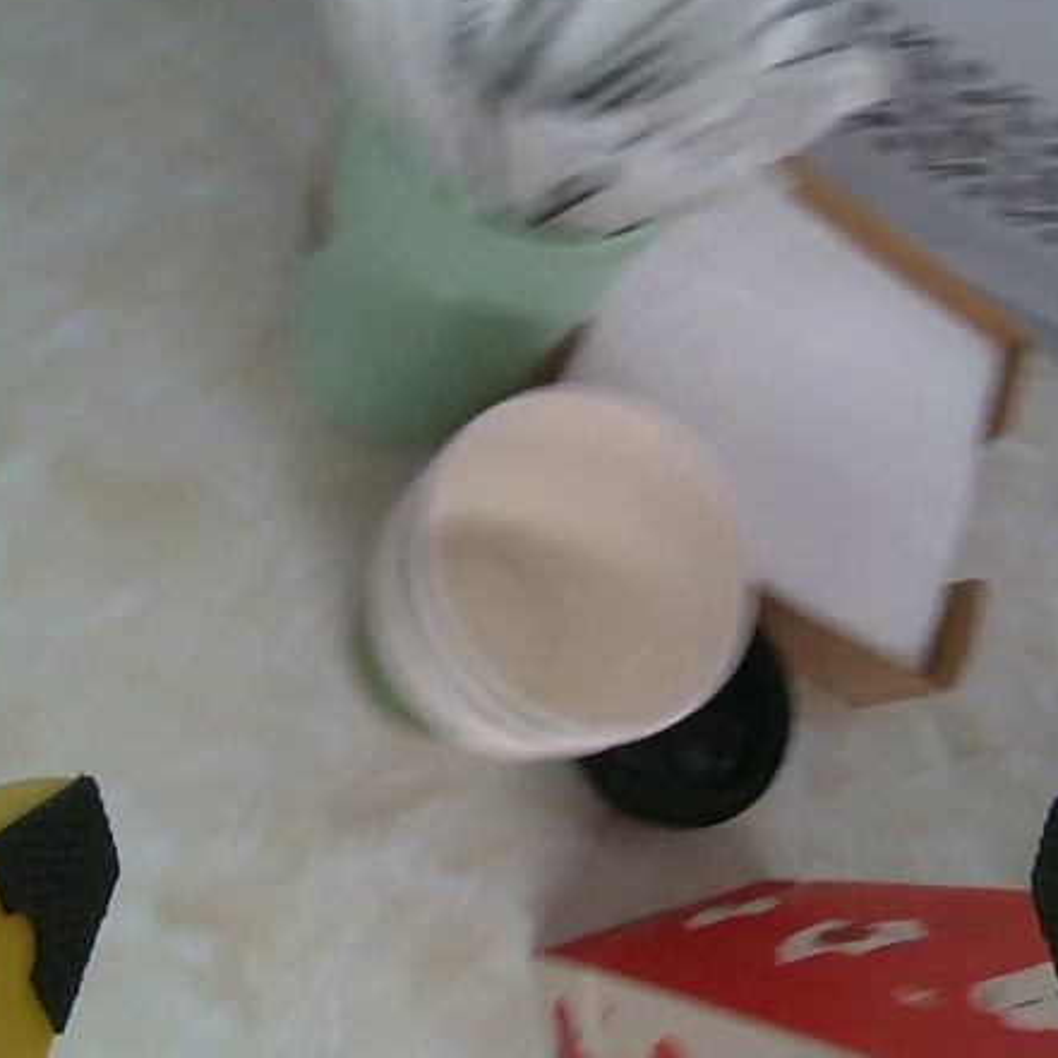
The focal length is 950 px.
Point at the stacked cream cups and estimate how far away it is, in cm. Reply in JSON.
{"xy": [564, 576], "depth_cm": 31.4}
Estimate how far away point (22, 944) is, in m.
0.082
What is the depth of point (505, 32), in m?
0.282
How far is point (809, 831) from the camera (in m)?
0.408
